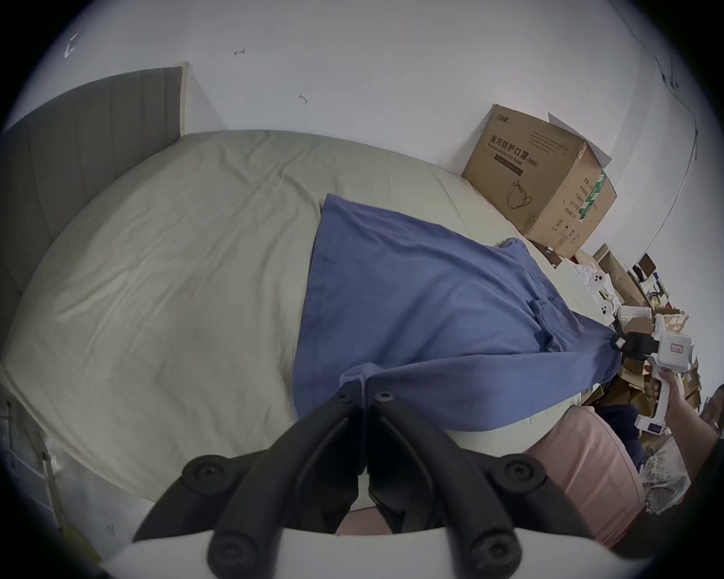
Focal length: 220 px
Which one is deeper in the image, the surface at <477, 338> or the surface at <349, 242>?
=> The surface at <349, 242>
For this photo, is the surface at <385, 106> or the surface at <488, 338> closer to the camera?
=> The surface at <488, 338>
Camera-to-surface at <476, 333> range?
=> 0.276 m
